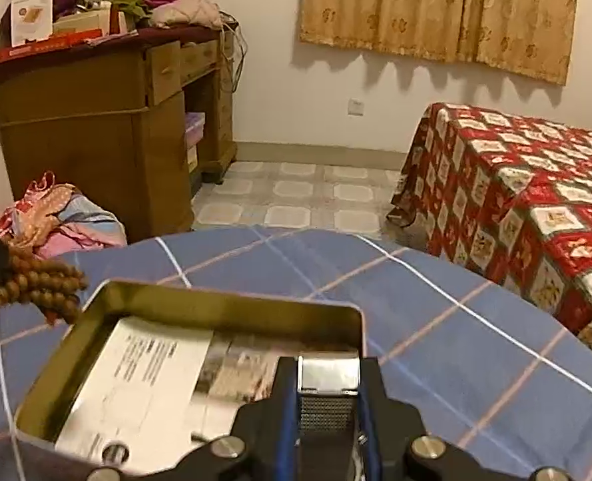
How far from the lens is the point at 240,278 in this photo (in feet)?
1.220

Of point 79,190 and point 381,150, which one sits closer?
point 79,190

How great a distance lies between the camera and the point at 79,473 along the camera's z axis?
17.5cm

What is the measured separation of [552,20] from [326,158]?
1.572 meters

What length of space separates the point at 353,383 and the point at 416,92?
7.476 feet

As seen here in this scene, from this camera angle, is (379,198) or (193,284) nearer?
(193,284)

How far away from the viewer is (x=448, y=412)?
0.830 feet

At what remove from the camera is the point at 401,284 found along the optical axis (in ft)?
1.217

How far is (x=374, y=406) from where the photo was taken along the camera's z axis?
0.092 m

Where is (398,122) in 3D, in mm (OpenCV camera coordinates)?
(575, -677, 2214)

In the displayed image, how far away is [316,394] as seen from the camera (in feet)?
0.345

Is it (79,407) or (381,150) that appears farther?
(381,150)

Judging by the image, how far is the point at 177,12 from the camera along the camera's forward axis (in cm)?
131.7

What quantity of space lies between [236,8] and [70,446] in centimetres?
220.6

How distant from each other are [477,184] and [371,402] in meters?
0.857

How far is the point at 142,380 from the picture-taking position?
0.271 m

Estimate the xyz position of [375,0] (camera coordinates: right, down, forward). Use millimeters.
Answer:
(386, -1240, 1809)
